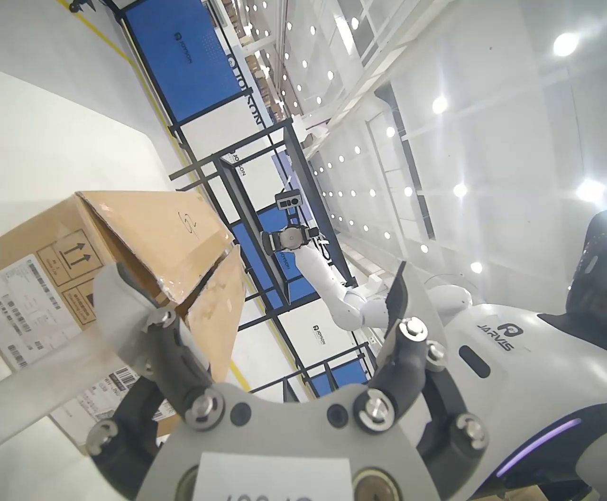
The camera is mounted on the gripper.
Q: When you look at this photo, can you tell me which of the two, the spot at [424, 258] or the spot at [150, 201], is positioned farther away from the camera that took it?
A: Farther: the spot at [424, 258]
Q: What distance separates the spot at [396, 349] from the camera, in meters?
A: 0.07 m or so.
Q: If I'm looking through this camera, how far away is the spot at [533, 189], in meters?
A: Estimated at 3.67 m.
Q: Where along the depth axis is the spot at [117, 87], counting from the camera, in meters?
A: 1.94 m, roughly.
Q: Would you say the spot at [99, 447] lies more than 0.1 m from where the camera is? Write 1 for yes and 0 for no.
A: 0
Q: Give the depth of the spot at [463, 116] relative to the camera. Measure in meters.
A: Somewhere near 4.23 m.
